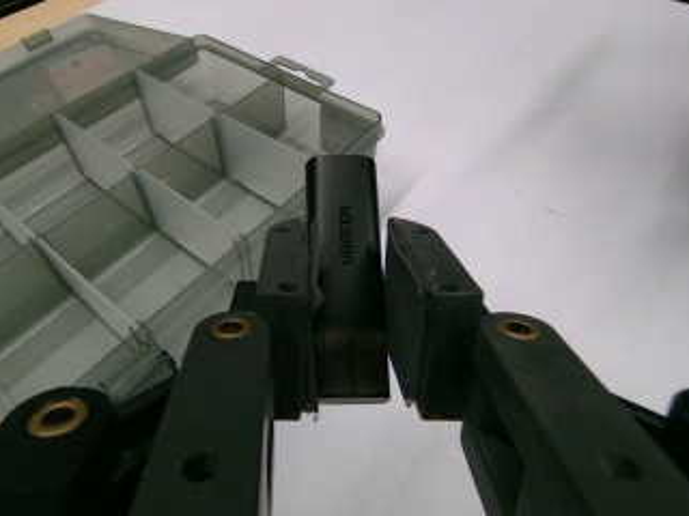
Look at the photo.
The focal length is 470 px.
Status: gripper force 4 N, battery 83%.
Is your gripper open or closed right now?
My gripper is partly closed, with its fingers on either side of a black object.

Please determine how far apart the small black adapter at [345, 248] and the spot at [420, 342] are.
The distance is about 0.029 meters.

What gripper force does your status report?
4 N

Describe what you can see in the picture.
A black UGREEN device sits between the two dark gripper fingers, with a clear grey compartment box to the left on a white surface.

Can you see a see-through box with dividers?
Yes, there is a see-through box with dividers on the left.

